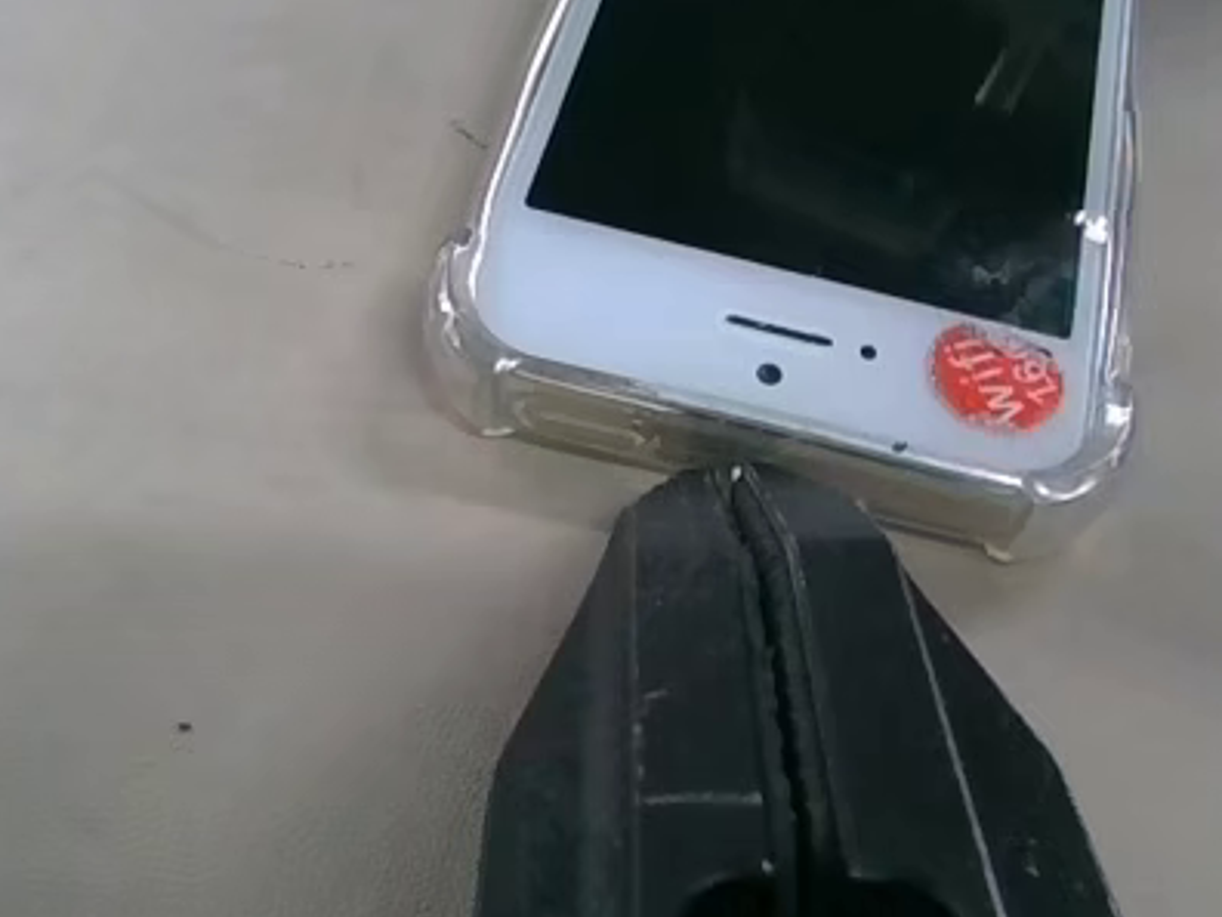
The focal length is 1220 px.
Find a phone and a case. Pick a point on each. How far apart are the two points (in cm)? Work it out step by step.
Phone: at (803, 217), depth: about 11.2 cm
Case: at (507, 393), depth: about 10.4 cm
Difference across the image: about 3.1 cm
Depth difference = 11.2 - 10.4 = 0.8 cm
Total distance = sqrt(difference across the image^2 + depth difference^2) = sqrt(3.1^2 + 0.8^2) = 3.2 cm
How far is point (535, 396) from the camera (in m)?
0.103
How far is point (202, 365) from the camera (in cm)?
11.0
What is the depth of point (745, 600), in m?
0.072
